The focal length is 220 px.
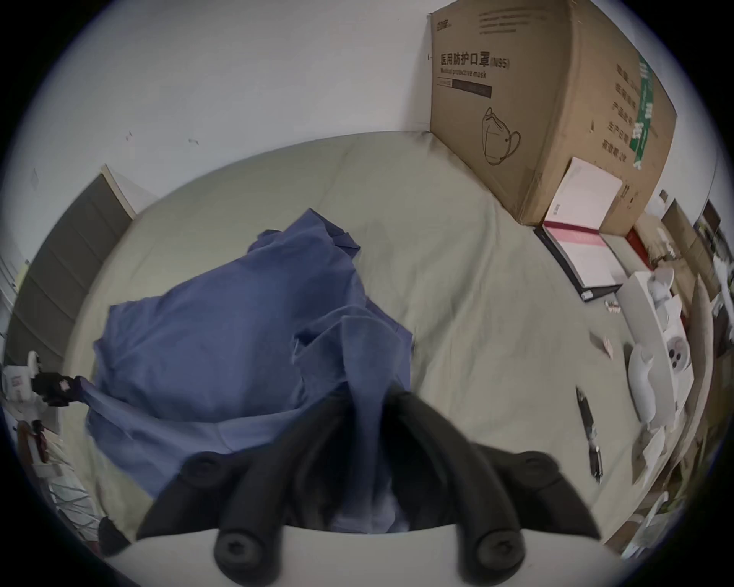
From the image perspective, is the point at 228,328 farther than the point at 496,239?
No

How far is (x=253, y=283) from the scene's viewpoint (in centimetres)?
24.5

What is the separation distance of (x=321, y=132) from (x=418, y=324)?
0.789 m

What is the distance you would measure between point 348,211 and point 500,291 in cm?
25.4

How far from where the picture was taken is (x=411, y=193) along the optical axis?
36.0 centimetres

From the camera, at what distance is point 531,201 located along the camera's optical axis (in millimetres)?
289

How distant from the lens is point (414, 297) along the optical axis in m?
0.240

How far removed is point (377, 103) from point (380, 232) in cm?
64.5

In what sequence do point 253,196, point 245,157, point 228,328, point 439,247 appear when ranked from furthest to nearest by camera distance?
1. point 245,157
2. point 253,196
3. point 439,247
4. point 228,328

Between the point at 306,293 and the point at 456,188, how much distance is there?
34.6cm

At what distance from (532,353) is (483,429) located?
0.355 feet

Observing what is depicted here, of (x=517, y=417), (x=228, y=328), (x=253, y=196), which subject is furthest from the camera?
(x=253, y=196)

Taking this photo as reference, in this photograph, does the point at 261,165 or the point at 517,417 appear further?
the point at 261,165

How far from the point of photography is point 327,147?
0.533 metres

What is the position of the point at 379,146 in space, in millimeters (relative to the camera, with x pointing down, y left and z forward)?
(-409, -35, 512)

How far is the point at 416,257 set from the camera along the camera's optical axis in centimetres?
27.3

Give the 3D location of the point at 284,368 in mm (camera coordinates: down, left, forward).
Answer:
(74, 82, 200)

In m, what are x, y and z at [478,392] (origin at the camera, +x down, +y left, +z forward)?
(0.098, -0.111, 0.184)

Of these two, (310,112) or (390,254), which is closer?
(390,254)

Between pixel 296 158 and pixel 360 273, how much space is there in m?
0.460

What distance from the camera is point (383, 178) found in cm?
39.4

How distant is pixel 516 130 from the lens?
0.853 feet

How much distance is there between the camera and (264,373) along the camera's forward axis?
7.80 inches
